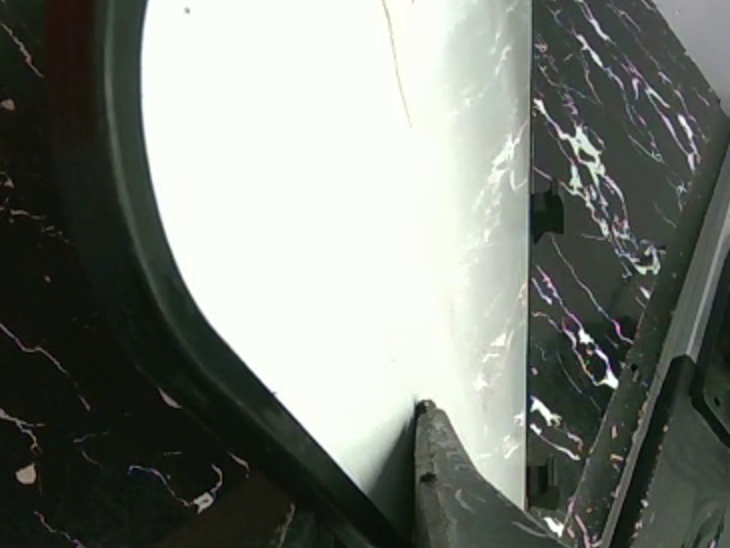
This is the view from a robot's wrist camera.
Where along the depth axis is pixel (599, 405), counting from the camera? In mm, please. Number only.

415

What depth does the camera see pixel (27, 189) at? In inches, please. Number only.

10.3

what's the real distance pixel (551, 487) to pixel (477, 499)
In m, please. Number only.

0.261

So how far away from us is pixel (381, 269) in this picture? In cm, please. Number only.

12.7

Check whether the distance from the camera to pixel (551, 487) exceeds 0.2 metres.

Yes

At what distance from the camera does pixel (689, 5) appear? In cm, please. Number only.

71.2

